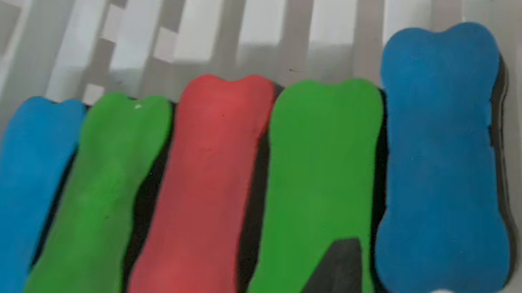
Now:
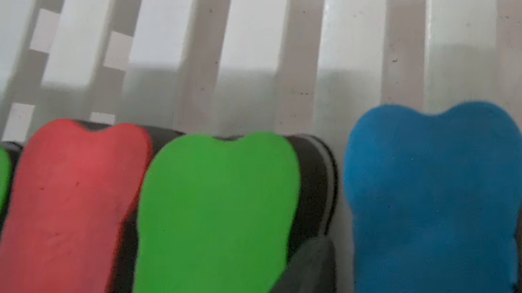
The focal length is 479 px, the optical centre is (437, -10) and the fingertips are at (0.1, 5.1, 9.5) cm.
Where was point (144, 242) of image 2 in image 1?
[273, 152]
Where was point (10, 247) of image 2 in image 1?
[177, 160]
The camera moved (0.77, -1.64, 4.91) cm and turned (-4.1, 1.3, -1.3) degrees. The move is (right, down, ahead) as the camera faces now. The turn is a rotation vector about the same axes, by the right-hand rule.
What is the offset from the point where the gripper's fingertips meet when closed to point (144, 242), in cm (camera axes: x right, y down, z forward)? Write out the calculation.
Same point in image 1: (273, 152)
Lens distortion: small
Corrected for the turn = (273, 152) rotated by (4.1, -1.3, 1.3) degrees = (261, 112)
Parallax in y = 112 - 242 = -130 px
Pixels from centre = 112 - (-10) = 122 px
Depth = (focal length × move down - pixels from centre × move ahead) / parallax = (479 × (-1.64) - 122 × 4.91) / (-130) = (-785.56 - 599.02) / (-130) = -1384.58 / (-130) = 10.7 cm
Right of the camera ≈ -6.6 cm
Down from the camera ≈ 5.2 cm
From the fingertips = (right, down, depth) - fingertips = (-6.6, 5.2, 10.7) - (0.1, 5.1, 9.5) = (-6.7, 0.1, 1.2) cm
Is that point where the fingertips would close? no
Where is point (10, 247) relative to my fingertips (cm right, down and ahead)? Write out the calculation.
Same point in image 1: (177, 160)
Lens distortion: small
Corrected for the turn = (177, 160) rotated by (4.1, -1.3, 1.3) degrees = (165, 118)
Parallax in x = 165 - 10 = 155 px
Pixels from centre = 165 - 437 = -272 px
Depth = (focal length × move right - pixels from centre × move ahead) / parallax = (479 × 0.77 - (-272) × 4.91) / 155 = (368.83 - (-1335.52)) / 155 = 1704.35 / 155 = 11.0 cm
Right of the camera ≈ -9.9 cm
Down from the camera ≈ 5.5 cm
From the fingertips = (right, down, depth) - fingertips = (-9.9, 5.5, 11.0) - (0.1, 5.1, 9.5) = (-10.0, 0.4, 1.5) cm
Is that point where the fingertips would close? no
